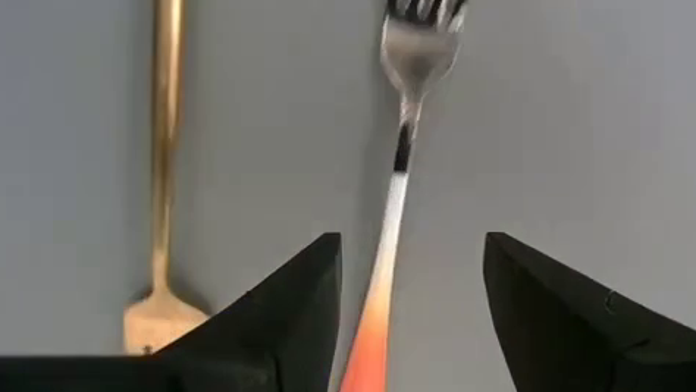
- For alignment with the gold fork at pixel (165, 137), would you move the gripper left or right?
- left
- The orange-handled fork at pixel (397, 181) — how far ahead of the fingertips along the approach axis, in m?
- 0.035m
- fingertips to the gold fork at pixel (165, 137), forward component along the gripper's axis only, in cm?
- 3.5cm
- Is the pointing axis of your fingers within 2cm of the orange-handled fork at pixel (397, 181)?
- yes
